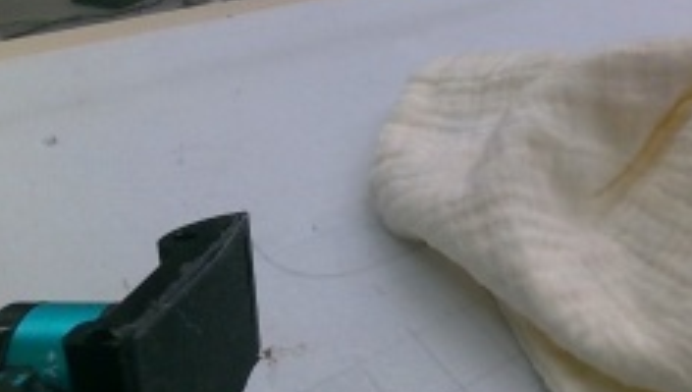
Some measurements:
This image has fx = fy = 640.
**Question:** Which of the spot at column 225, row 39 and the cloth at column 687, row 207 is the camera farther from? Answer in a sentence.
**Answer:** The spot at column 225, row 39, it's more distant.

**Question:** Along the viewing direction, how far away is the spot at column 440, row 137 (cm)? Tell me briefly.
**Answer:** Estimated at 25.2 cm.

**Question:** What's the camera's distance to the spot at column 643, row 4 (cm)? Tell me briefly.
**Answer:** Roughly 42.7 cm.

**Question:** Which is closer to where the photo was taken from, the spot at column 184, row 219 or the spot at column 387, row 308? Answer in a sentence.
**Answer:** It looks like the spot at column 387, row 308 is nearer.

